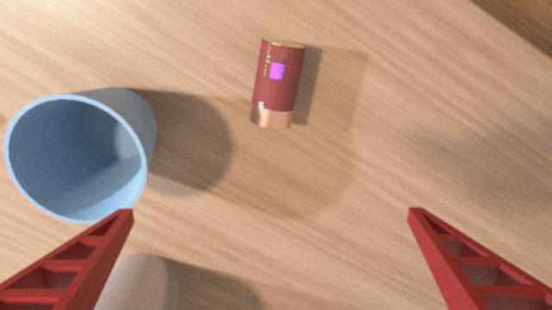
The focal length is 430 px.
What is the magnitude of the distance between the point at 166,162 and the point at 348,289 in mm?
210

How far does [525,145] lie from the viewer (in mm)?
357

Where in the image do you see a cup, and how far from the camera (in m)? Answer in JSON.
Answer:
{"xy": [81, 152], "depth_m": 0.339}

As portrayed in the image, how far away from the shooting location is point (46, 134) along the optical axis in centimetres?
30.4

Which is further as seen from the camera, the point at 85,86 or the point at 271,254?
the point at 271,254

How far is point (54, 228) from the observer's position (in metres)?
0.38

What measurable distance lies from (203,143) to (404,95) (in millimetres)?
168

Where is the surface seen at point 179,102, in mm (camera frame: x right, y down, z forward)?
(-77, -42, 342)

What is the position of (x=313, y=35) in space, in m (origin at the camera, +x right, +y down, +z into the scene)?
(0.028, -0.091, 0.323)

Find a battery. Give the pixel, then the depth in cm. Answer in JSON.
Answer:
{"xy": [276, 83], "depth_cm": 30.4}

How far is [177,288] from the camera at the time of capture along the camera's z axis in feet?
1.28

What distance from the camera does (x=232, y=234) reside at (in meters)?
0.39

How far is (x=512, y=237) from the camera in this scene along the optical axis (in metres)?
0.39

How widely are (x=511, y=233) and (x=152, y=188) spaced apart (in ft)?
1.07

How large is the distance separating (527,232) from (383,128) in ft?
0.57

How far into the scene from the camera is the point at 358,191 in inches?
14.67

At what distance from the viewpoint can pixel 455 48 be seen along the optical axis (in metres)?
0.33

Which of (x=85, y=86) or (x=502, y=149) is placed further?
(x=502, y=149)

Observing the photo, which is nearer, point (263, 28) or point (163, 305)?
point (263, 28)
